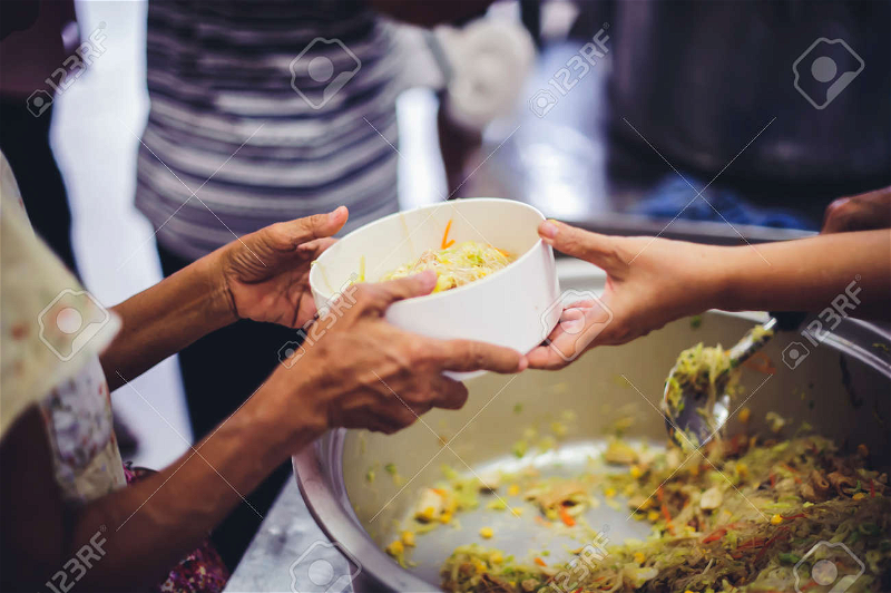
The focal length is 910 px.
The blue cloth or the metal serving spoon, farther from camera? the blue cloth
